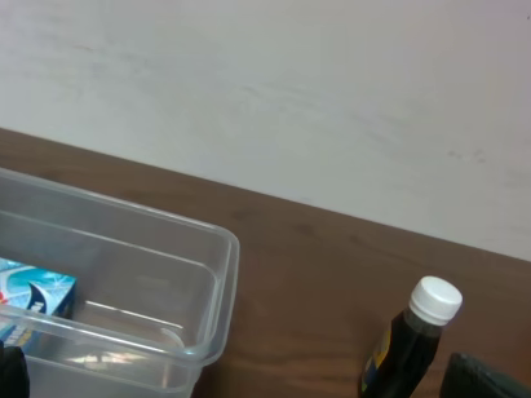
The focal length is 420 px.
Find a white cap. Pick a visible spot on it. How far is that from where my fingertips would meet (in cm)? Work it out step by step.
Where the fingertips would meet: pixel (232, 384), depth ≈ 9.5 cm
White cap: pixel (437, 296), depth ≈ 27.7 cm
Forward = object depth − fingertip depth = 27.7 − 9.5 = 18.2 cm
Right of the fingertips ≈ 13.5 cm
Down from the fingertips ≈ 0.9 cm
Straight-line distance = √(forward² + right² + down²) = √(18.2² + 13.5² + 0.9²) = 22.7 cm
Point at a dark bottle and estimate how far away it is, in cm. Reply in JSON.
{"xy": [397, 366], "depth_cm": 29.7}
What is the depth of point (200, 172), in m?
0.608
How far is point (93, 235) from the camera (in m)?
0.311
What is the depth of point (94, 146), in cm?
59.6
